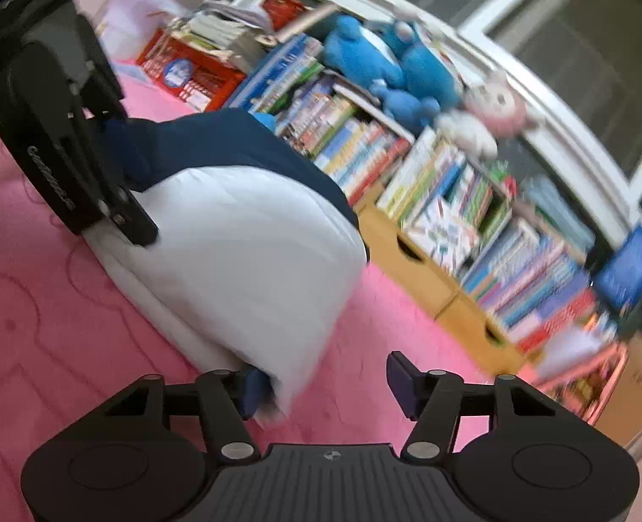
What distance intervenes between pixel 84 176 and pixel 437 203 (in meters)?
0.54

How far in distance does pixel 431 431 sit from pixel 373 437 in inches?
5.60

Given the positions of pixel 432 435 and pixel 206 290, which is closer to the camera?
pixel 432 435

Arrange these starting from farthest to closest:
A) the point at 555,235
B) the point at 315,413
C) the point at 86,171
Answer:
the point at 555,235 → the point at 315,413 → the point at 86,171

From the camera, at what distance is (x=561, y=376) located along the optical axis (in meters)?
0.37

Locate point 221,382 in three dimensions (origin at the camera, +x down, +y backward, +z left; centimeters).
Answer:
(3.8, -9.3, 3.2)

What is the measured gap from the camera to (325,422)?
0.17m

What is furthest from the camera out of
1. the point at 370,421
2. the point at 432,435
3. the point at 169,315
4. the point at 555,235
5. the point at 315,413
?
the point at 555,235

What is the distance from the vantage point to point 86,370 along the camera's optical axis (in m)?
0.09

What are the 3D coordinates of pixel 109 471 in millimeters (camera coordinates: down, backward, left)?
(39, -40, 41)

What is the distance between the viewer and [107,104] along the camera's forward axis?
14.6cm

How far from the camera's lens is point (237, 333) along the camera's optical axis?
0.14 meters

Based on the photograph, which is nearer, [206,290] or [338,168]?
[206,290]

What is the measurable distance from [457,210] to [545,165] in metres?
0.32

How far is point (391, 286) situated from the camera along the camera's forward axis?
53.0cm

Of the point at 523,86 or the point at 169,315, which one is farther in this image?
the point at 523,86

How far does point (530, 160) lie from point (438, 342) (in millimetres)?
543

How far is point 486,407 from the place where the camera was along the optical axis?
8.1 centimetres

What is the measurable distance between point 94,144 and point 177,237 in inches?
2.85

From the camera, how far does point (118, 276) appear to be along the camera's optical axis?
0.14 meters

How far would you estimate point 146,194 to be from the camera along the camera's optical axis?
182mm

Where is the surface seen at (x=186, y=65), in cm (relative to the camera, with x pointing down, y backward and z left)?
(-46.8, -59.8, 32.0)

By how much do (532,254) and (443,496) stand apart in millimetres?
626
